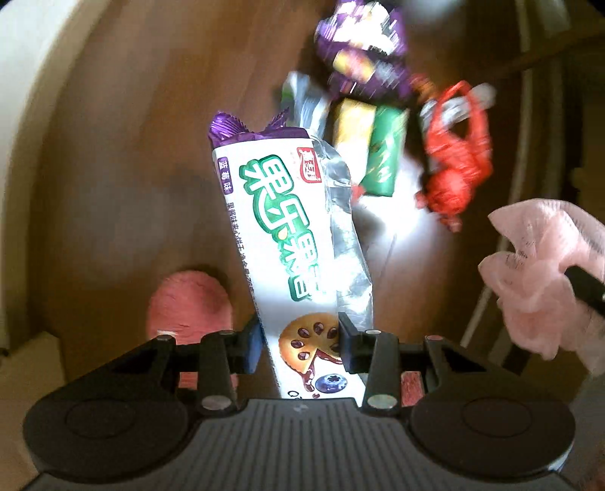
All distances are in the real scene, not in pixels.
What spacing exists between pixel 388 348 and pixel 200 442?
64mm

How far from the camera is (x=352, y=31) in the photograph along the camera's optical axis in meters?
0.267

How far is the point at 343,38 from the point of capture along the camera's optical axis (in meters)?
0.269

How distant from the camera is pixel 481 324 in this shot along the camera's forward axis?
0.438 m

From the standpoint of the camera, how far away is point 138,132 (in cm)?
33.6

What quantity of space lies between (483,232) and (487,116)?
0.209 m

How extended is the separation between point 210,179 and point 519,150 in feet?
1.776

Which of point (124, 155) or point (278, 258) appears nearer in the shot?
point (278, 258)

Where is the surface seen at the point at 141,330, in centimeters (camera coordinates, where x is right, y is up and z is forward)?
(-24.8, -12.5, 37.7)

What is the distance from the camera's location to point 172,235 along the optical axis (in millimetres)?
363

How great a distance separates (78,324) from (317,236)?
482 mm

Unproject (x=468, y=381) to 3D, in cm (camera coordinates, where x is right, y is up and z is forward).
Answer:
(4.4, -3.5, 5.9)

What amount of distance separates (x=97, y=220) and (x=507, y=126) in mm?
715

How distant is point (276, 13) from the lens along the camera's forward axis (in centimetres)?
31.8

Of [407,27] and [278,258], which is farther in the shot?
[407,27]

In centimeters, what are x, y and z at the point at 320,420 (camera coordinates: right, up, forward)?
(0.4, -3.8, 5.4)

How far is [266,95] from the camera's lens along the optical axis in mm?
345

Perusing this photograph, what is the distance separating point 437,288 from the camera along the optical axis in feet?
1.363

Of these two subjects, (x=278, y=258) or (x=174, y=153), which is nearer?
(x=278, y=258)

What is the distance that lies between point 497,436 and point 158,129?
0.442m

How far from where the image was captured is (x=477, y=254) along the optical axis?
16.19 inches
